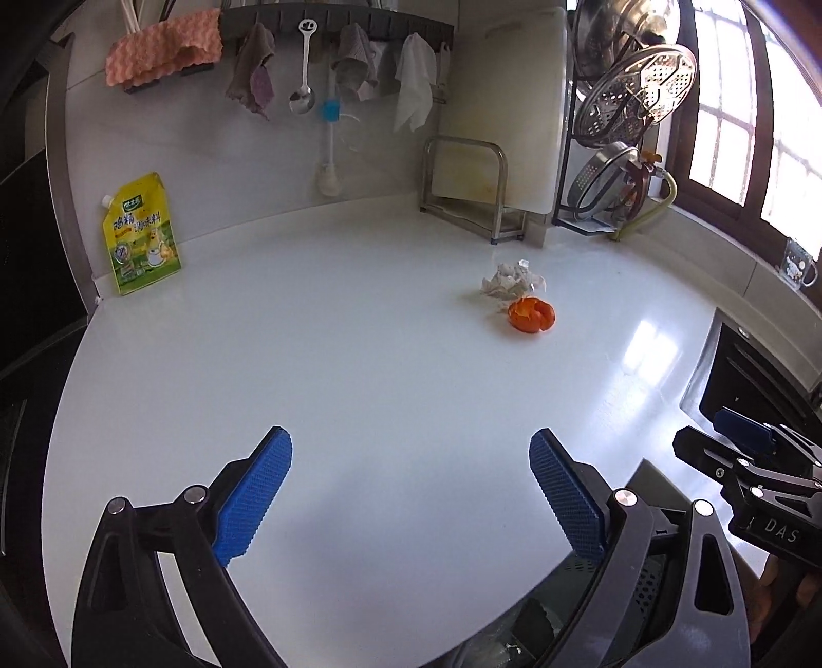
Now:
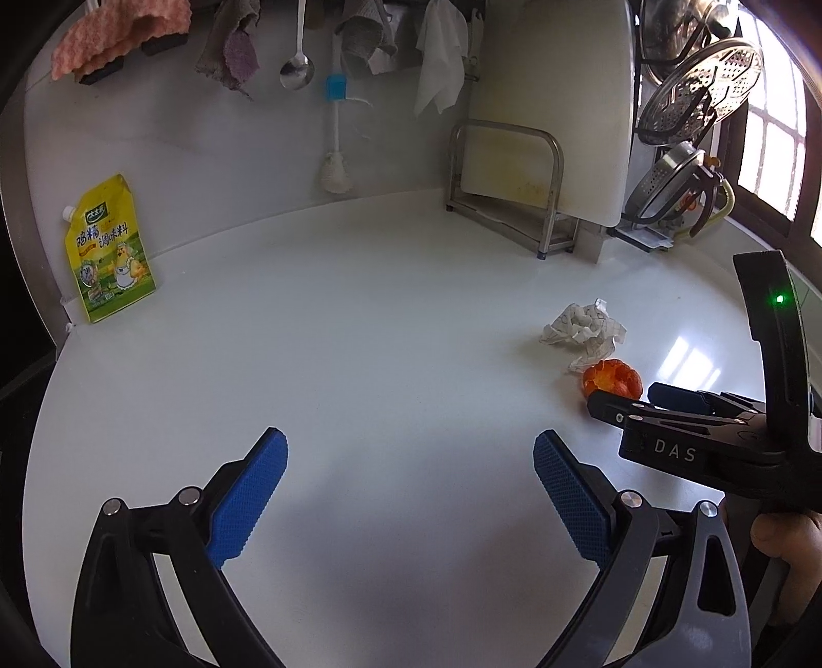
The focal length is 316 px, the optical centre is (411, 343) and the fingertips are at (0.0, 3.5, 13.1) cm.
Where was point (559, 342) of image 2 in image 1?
[495, 293]
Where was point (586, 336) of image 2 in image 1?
[511, 283]
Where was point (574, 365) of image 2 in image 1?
[502, 304]
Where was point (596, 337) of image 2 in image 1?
[518, 284]
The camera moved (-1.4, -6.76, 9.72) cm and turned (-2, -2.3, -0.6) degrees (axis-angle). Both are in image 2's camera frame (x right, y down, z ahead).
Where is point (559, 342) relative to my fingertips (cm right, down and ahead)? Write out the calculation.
Same point in image 1: (495, 293)
Lens distortion: small
Without the rotation = (495, 293) rotated by (2, 2.3, 0.6) degrees = (510, 282)
Parallax in y = 282 − 342 = -60 px
Pixels from centre = 282 − 343 = -61 px
Depth = (focal length × move down − pixels from centre × move ahead) / parallax = (316 × (-6.76) − (-61) × 9.72) / (-60) = (-2136.16 − (-592.92)) / (-60) = -1543.24 / (-60) = 25.7 cm
Right of the camera ≈ 13.0 cm
Down from the camera ≈ -0.1 cm
From the fingertips = (right, down, depth) − fingertips = (13.0, -0.1, 25.7) − (0.0, 3.5, 13.1) = (13.0, -3.6, 12.6) cm
Between the fingers? no
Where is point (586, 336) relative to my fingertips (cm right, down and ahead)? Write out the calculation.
Same point in image 1: (511, 283)
Lens distortion: too large to triangulate
Estimated depth ≈ 21.4 cm
Right of the camera ≈ 13.4 cm
Down from the camera ≈ -0.5 cm
From the fingertips = (right, down, depth) − fingertips = (13.4, -0.5, 21.4) − (0.0, 3.5, 13.1) = (13.4, -4.0, 8.3) cm
Between the fingers? no
